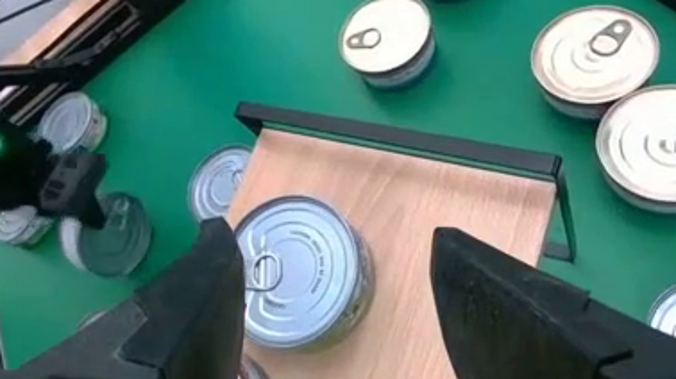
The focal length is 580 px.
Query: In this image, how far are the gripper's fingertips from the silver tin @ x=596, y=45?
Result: Roughly 41.4cm
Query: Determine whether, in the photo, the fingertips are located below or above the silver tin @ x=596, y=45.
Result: Below
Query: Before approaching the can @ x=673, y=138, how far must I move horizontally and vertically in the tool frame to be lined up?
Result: Right: 25.1cm, down: 7.4cm
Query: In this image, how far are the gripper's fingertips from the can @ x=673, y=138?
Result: Roughly 37.6cm
